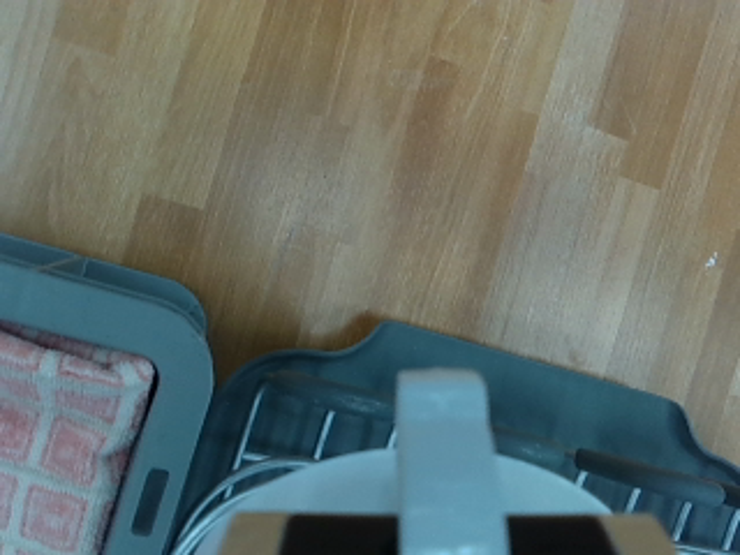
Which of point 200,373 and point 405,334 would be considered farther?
point 405,334

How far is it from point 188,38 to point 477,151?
147 mm

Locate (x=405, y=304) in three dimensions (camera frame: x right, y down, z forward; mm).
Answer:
(12, 14, 353)

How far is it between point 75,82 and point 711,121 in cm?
32.5

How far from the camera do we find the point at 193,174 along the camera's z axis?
1.060ft

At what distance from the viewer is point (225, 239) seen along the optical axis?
32.9cm

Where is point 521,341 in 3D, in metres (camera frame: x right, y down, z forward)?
(0.073, 0.034, 0.371)

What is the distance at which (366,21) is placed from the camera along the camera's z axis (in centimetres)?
33.9

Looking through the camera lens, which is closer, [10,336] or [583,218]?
[10,336]

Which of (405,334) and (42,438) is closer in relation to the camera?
(42,438)

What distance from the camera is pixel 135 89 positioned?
0.314 m

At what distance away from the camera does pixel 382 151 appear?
1.133ft

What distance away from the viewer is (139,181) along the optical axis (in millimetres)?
317

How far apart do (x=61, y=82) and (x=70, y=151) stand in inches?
1.17

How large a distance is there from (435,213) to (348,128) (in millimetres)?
61

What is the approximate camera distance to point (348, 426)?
324 millimetres

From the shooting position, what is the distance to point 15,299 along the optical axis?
0.654 feet

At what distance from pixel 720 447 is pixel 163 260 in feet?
1.049

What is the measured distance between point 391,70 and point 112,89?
128 mm

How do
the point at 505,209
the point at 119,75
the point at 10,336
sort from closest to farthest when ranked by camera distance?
the point at 10,336
the point at 119,75
the point at 505,209

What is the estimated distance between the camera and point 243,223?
13.00 inches

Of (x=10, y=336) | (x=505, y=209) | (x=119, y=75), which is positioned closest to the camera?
(x=10, y=336)

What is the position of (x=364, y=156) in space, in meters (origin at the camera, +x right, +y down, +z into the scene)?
(-0.009, -0.058, 0.343)
